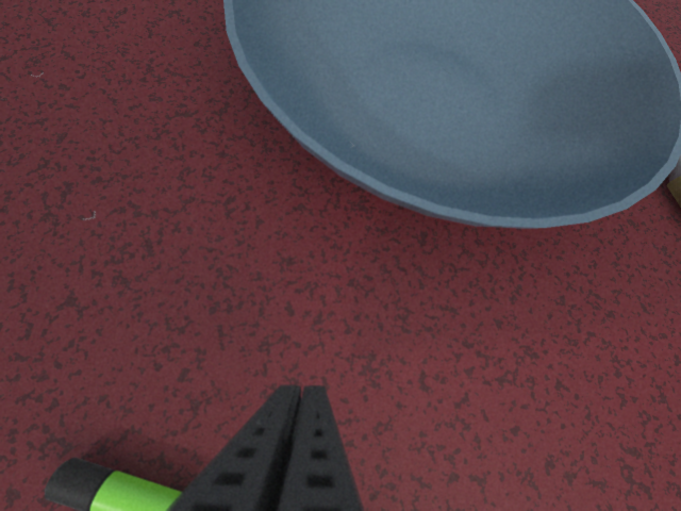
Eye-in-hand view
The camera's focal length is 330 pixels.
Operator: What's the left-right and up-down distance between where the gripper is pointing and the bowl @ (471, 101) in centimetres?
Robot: Right: 7.5 centimeters, then up: 10.4 centimeters
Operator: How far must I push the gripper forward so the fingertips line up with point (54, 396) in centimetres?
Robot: 1.3 centimeters
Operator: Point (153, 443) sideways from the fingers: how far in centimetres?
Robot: Left: 4.7 centimeters
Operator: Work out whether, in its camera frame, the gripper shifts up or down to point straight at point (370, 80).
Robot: Up
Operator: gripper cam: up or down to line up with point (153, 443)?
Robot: Down
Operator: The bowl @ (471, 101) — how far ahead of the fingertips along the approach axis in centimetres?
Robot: 10.1 centimeters
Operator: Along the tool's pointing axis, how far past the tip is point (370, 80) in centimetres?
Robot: 9.7 centimeters
